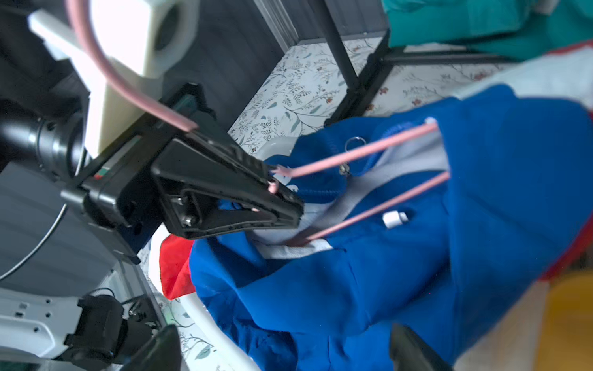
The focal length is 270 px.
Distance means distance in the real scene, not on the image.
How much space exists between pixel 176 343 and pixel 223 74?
29.80 inches

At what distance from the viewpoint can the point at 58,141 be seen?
15.4cm

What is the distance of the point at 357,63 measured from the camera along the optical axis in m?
0.591

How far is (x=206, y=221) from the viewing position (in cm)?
16.3

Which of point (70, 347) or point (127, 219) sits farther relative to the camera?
point (70, 347)

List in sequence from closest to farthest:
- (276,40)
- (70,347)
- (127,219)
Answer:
1. (127,219)
2. (70,347)
3. (276,40)

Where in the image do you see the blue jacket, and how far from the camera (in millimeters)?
[496,203], 128 millimeters

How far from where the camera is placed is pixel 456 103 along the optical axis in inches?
5.43

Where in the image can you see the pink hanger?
[362,149]

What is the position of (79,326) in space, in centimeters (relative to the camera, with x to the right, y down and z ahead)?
(-31.6, 19.1, 37.4)

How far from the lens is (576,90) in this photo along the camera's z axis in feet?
0.404

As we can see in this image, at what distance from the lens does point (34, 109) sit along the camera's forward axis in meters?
0.151

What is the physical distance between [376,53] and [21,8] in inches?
19.90

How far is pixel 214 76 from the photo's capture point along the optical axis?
2.393 ft

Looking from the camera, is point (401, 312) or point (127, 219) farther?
point (401, 312)

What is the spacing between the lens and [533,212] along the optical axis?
12.9 centimetres

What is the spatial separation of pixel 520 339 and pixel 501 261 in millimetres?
77

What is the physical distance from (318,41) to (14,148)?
72.7 centimetres

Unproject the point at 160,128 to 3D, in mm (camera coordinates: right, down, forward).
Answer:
(-73, -28, 141)
